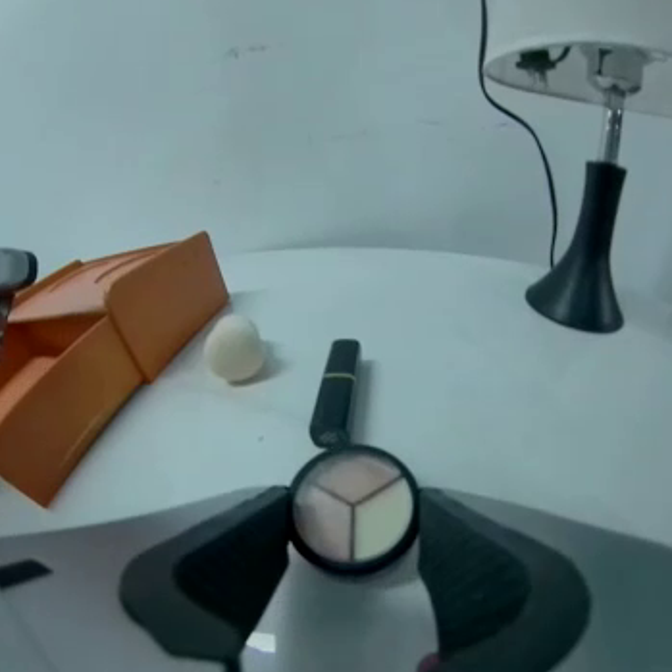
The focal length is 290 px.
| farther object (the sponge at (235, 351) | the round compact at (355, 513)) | sponge |
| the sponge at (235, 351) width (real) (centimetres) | 4.3 |
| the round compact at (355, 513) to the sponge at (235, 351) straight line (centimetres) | 13.2 |
